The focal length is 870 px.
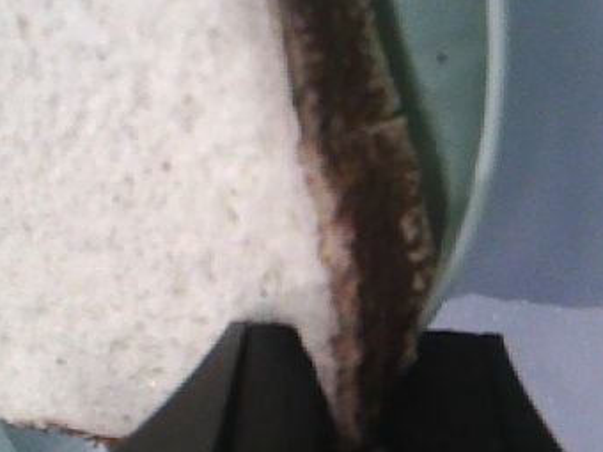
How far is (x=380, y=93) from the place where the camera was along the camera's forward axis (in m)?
0.097

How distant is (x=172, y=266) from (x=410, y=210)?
0.138ft

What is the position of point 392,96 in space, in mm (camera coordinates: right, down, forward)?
(10, -15, 98)

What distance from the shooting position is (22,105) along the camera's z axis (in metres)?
0.133

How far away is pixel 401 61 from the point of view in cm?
10.3

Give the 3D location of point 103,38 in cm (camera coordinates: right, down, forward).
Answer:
(-2.6, -2.5, 11.6)

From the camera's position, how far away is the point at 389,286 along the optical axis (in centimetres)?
10.0

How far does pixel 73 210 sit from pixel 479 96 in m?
0.067

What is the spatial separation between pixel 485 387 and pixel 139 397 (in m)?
0.072

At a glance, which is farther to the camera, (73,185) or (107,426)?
(107,426)

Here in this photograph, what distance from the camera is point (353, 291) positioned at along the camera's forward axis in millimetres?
97

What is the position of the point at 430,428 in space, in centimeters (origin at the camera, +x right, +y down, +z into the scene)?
(1.3, 2.1, 9.0)

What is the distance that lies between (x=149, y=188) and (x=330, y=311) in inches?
1.45

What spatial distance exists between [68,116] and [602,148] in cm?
7.6

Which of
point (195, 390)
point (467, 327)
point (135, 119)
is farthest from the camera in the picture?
point (467, 327)

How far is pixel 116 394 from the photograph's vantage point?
0.154 metres

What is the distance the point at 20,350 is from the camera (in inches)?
6.56

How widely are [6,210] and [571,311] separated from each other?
0.093 meters

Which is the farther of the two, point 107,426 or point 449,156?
point 107,426

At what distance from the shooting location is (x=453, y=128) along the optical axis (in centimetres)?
10.6

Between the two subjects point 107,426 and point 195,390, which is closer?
point 195,390

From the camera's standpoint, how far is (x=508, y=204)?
0.129 metres

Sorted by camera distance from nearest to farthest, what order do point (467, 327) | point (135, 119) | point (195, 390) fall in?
point (195, 390)
point (135, 119)
point (467, 327)
